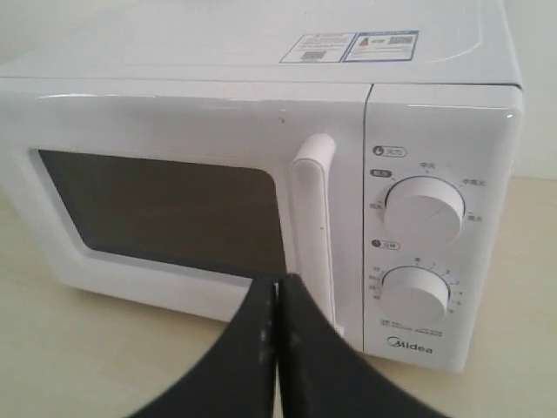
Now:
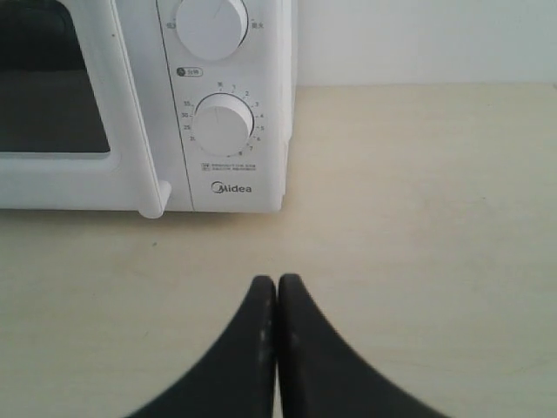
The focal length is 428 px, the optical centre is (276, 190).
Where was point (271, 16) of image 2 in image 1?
[493, 210]
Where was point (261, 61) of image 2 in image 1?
[472, 248]
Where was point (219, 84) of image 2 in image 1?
[417, 259]
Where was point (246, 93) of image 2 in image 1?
[447, 272]
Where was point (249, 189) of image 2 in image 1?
[430, 350]
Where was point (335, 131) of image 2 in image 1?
[516, 247]
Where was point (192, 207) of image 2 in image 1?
[362, 349]
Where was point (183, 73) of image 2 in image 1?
[378, 244]
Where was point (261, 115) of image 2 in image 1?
[460, 292]
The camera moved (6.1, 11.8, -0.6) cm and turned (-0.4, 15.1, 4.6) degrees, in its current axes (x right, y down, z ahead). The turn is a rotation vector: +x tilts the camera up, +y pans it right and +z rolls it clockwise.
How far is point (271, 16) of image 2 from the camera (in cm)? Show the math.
Match in image 1: (493, 210)
Lens distortion: small
Corrected for the turn = (493, 210) rotated by (0.4, -15.1, -4.6) degrees = (366, 194)
Disparity in y = 194 − 16 = 178 px
Pixels from centre = 194 − 190 = 4 px
Depth = (focal length × move down − pixels from centre × move ahead) ÷ disparity = (428 × 11.8 − 4 × (-0.6)) ÷ 178 = (5050.4 − (-2.4)) ÷ 178 = 5052.8 ÷ 178 = 28.4 cm
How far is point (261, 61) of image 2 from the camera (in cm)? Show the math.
Match in image 1: (472, 248)
Lens distortion: small
Corrected for the turn = (472, 248) rotated by (0.4, -15.1, -4.6) degrees = (351, 230)
Disparity in y = 230 − 61 = 169 px
Pixels from centre = 230 − 190 = 40 px
Depth = (focal length × move down − pixels from centre × move ahead) ÷ disparity = (428 × 11.8 − 40 × (-0.6)) ÷ 169 = (5050.4 − (-24)) ÷ 169 = 5074.4 ÷ 169 = 30.0 cm
